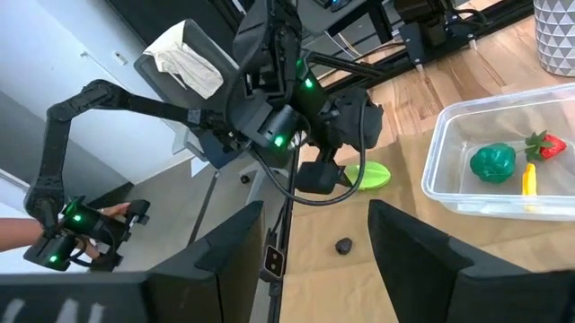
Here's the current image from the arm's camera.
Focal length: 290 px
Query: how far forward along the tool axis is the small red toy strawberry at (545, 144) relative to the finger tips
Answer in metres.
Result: Around 0.244 metres to go.
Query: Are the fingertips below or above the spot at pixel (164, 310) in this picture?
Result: The fingertips appear above the spot at pixel (164, 310) in the picture.
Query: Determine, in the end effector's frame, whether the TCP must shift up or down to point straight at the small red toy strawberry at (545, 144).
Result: It's down.
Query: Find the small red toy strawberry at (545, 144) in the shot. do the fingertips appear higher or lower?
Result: In the shot, the fingertips appear lower than the small red toy strawberry at (545, 144).
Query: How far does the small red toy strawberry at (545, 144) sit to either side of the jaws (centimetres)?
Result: It's 29.9 centimetres to the right.
